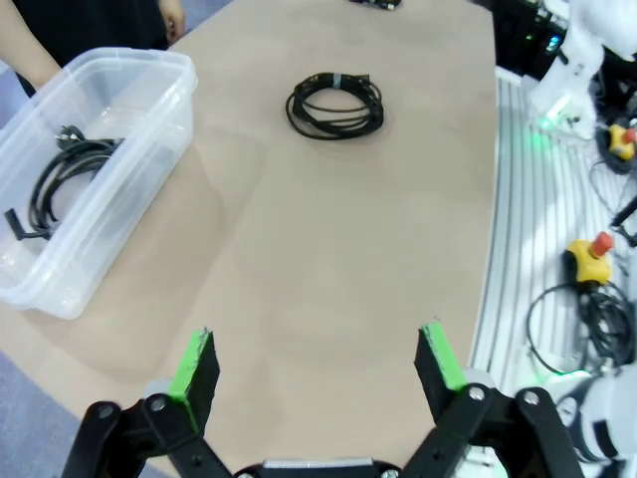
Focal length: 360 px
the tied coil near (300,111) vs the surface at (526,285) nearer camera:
The tied coil near (300,111)
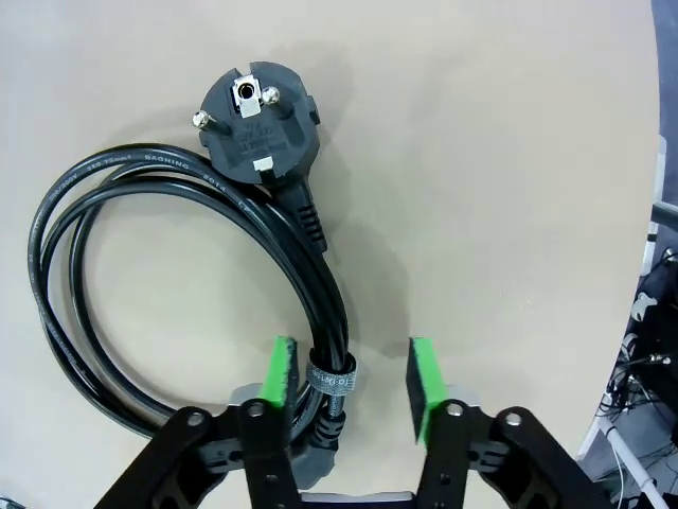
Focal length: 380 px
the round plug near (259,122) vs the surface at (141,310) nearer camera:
The round plug near (259,122)
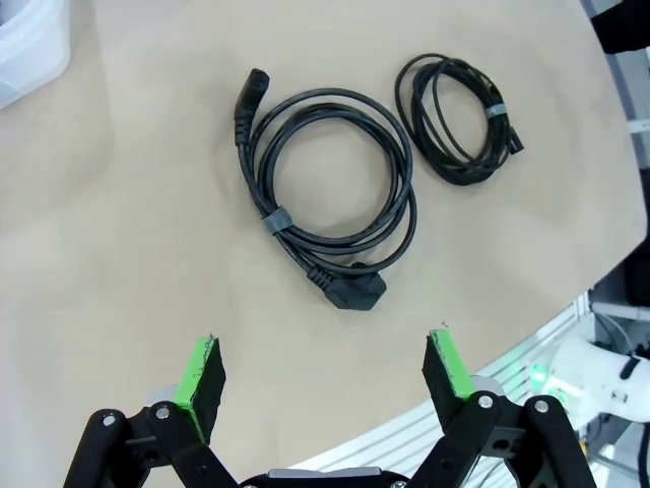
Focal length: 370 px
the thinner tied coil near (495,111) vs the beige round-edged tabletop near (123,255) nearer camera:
The beige round-edged tabletop
